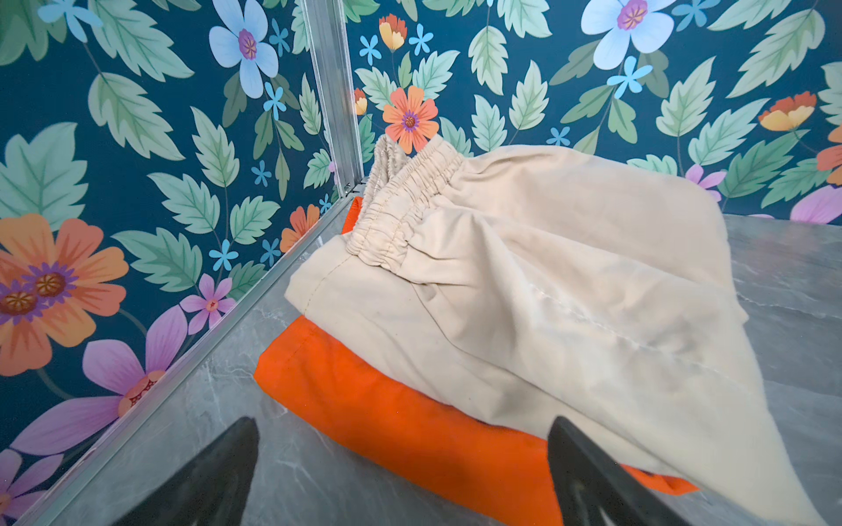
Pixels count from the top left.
Determine the left-right offset of the orange shorts at (387,423) from the fingertips.
0.008 m left
Determine the left-right offset of the beige shorts at (524,282) from the fingertips.
0.070 m right
Is the gripper going to be short of the beige shorts at (524,282) even after moving 0.034 m in the direction it points? Write 1 for yes and 0 for no.
1
Along the approach direction, how far must the gripper still advance to reach the orange shorts at (387,423)?
0.052 m
Tell me the up/down offset of the beige shorts at (524,282) relative to the end effector's line of sight in the wrist image.
0.005 m up
